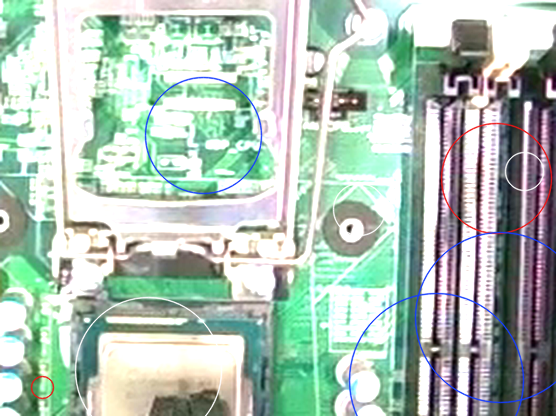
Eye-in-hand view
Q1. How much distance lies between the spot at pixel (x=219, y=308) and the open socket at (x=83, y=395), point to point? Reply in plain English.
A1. Straight-line distance, the spot at pixel (x=219, y=308) to the open socket at (x=83, y=395): 3.4 centimetres.

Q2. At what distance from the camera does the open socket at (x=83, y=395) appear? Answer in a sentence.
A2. The distance from the camera to the open socket at (x=83, y=395) is 17.8 centimetres.

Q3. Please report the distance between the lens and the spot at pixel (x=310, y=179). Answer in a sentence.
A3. From the viewpoint of this photo, the spot at pixel (x=310, y=179) is 18.3 centimetres away.

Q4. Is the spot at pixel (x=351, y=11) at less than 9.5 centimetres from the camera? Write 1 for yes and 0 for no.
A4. 0

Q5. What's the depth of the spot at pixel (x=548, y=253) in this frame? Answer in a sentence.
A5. The spot at pixel (x=548, y=253) appears at a camera distance of 18.7 centimetres.

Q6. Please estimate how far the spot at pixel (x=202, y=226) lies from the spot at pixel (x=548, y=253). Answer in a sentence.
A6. The distance from the spot at pixel (x=202, y=226) to the spot at pixel (x=548, y=253) is 7.2 centimetres.

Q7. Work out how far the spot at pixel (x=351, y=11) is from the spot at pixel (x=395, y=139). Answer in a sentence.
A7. The direct distance between the spot at pixel (x=351, y=11) and the spot at pixel (x=395, y=139) works out to 2.9 centimetres.

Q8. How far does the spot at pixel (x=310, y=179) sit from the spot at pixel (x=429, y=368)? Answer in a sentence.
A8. The estimated distance from the spot at pixel (x=310, y=179) to the spot at pixel (x=429, y=368) is 4.7 centimetres.

